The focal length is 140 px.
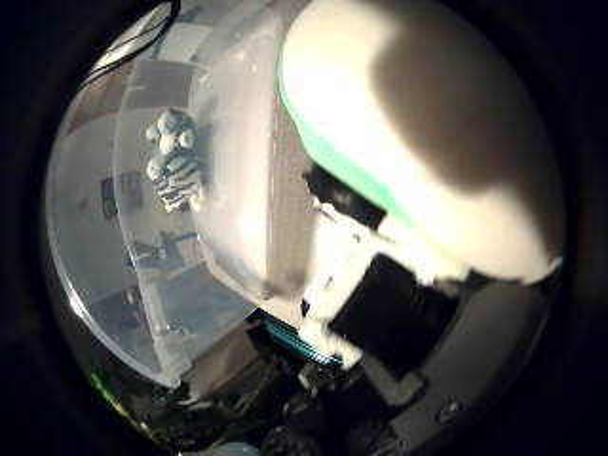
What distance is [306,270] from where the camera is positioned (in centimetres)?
13.6

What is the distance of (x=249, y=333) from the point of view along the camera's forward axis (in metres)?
1.15

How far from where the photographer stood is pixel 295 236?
13.3cm

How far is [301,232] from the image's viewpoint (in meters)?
0.13

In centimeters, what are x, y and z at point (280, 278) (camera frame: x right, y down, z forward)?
(-2.5, 6.4, 16.3)

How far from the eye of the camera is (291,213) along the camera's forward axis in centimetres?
12.8

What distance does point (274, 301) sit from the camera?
188 millimetres

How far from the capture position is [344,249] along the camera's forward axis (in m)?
0.11

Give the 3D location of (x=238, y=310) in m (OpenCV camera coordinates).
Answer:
(-0.080, 0.110, 0.157)

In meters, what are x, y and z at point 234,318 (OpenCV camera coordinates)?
(-0.084, 0.118, 0.150)

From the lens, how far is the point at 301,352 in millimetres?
282

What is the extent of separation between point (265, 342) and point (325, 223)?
1.44 meters

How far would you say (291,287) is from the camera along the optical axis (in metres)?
0.16
